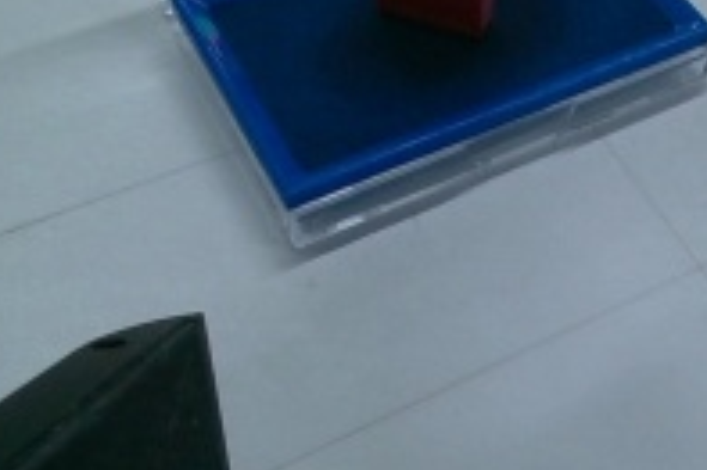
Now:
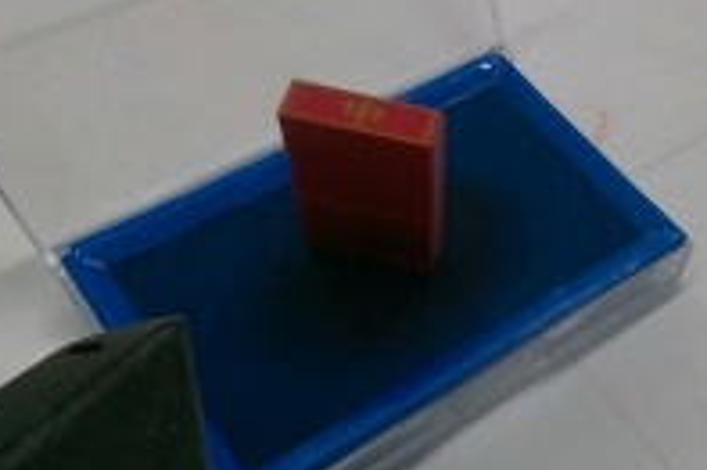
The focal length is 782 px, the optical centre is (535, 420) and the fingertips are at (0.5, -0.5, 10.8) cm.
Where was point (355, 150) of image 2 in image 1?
out of view
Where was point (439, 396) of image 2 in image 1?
[476, 134]
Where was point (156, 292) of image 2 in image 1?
[244, 29]
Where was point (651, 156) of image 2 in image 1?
out of view
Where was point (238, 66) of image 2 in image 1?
out of view
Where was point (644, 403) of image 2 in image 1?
[657, 175]
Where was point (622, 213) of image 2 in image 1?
[657, 5]
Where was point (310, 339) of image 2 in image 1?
[370, 78]
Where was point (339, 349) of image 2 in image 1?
[393, 88]
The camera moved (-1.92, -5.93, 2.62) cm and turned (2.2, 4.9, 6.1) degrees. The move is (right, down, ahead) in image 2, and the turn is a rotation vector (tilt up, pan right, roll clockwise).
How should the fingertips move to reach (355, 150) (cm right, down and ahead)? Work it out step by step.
Same point in image 1: out of view, so can't triangulate
Depth ≈ 16.4 cm
Right of the camera = (x - centre x) · depth / focal length = (355 - 535) · 16.4 / 782 = -3.8 cm
Down from the camera = (y - centre y) · depth / focal length = (150 - 420) · 16.4 / 782 = -5.7 cm
Offset = (right, down, depth) - fingertips = (-3.8, -5.7, 16.4) - (0.5, -0.5, 10.8) = (-4.3, -5.2, 5.6) cm
Between the fingers? no
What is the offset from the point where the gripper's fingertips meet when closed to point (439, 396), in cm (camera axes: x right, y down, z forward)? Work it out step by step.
Same point in image 1: (476, 134)
Lens distortion: small
With the camera's turn undone = (476, 134) rotated by (-2.2, -4.9, -6.1) degrees = (381, 176)
Disparity in y = 176 - 396 = -220 px
Pixels from centre = 176 - 420 = -244 px
Depth = (focal length · move down - pixels from centre · move ahead) / disparity = (782 · (-5.93) - (-244) · 2.62) / (-220) = (-4637.26 - (-639.28)) / (-220) = -3997.98 / (-220) = 18.2 cm
Right of the camera = (x - centre x) · depth / focal length = (439 - 535) · 18.2 / 782 = -2.2 cm
Down from the camera = (y - centre y) · depth / focal length = (396 - 420) · 18.2 / 782 = -0.6 cm
Offset = (right, down, depth) - fingertips = (-2.2, -0.6, 18.2) - (0.5, -0.5, 10.8) = (-2.7, -0.1, 7.4) cm
Between the fingers? no
